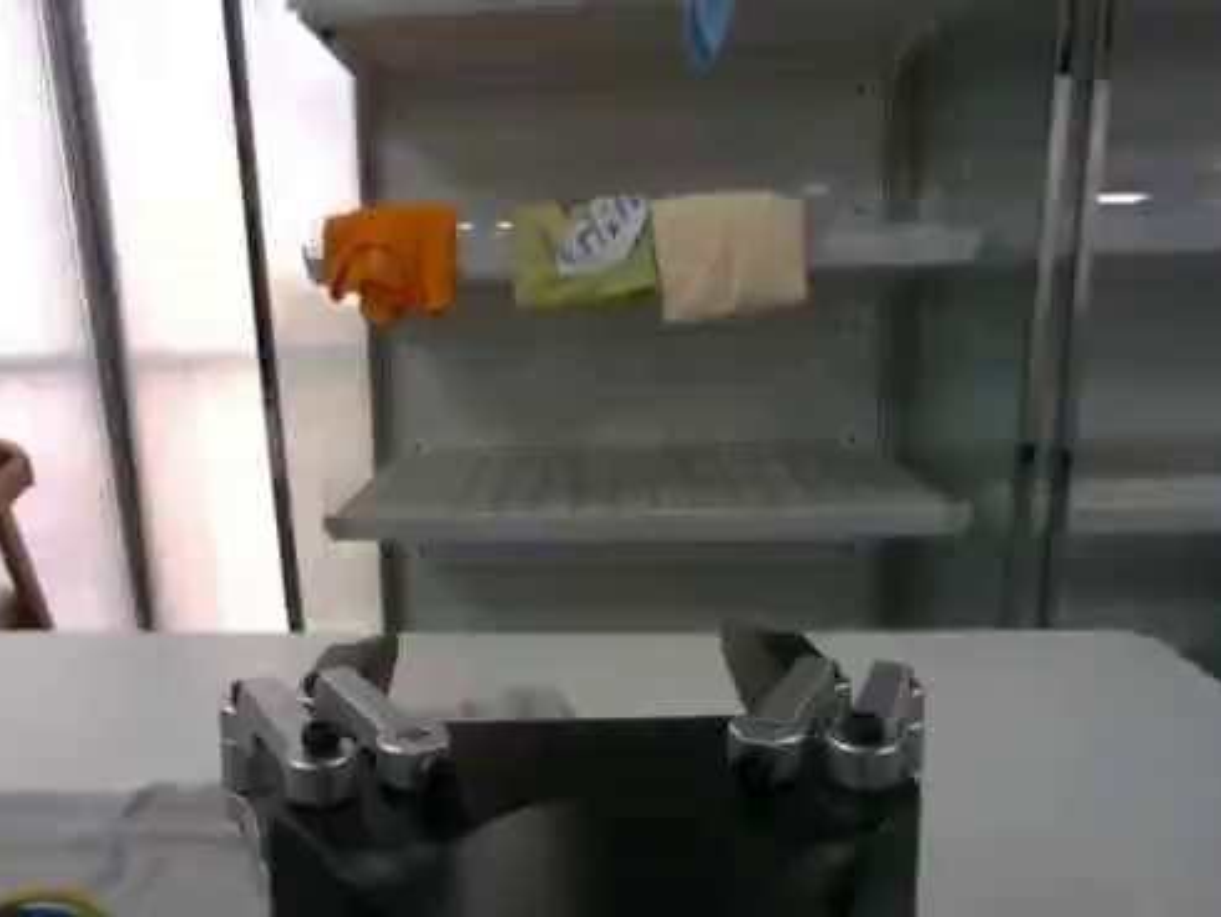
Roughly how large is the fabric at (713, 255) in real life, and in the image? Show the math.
Real size ≈ 18.4 cm
Opposite edges: (659, 262), (803, 246)
Size in the image = √((803 − 659)² + (262 − 246)²) = 145 px
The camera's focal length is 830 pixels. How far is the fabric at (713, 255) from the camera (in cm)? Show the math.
Distance from the camera = focal length × real size ÷ size in the image = 830 × 18.4 ÷ 145 = 105.3 cm
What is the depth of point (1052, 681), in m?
0.53
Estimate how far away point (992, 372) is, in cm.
108.8
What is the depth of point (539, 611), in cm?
156.2
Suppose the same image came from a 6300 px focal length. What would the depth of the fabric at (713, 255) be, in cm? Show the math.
Distance from the camera = focal length × real size ÷ size in the image = 6300 × 18.4 ÷ 145 = 799.4 cm
